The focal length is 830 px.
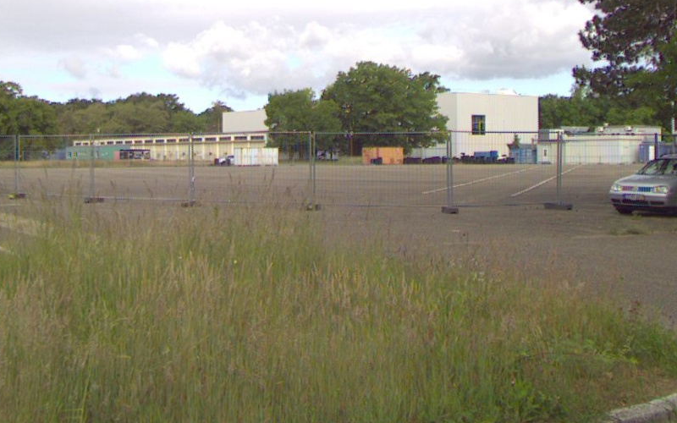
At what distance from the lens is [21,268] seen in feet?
22.3

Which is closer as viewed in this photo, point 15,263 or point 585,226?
point 15,263

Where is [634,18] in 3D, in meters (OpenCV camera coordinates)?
(8.09, -5.26, 24.40)

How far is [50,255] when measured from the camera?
5650 millimetres

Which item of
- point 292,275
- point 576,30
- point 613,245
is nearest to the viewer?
point 292,275

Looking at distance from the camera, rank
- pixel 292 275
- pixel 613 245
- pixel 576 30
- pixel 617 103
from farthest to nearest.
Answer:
pixel 576 30, pixel 617 103, pixel 613 245, pixel 292 275

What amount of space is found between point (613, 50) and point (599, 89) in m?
1.22

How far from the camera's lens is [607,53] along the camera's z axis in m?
25.5

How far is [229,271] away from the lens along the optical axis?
7136 millimetres

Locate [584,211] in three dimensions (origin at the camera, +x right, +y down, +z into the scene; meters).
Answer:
(5.60, -0.08, 20.67)

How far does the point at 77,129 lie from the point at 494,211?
1246cm

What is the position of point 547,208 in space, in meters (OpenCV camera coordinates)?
(4.92, -0.13, 21.24)

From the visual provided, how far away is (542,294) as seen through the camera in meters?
7.26

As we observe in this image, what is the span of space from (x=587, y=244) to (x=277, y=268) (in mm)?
8500

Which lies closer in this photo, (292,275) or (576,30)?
(292,275)

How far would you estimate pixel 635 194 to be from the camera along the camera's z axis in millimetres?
21201

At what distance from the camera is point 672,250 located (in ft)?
43.1

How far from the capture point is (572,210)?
20.8 meters

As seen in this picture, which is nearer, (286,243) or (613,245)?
(286,243)

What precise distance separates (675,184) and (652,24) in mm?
8629

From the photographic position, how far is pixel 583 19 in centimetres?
2585

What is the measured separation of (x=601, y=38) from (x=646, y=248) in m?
13.1

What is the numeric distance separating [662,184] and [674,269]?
10130 mm
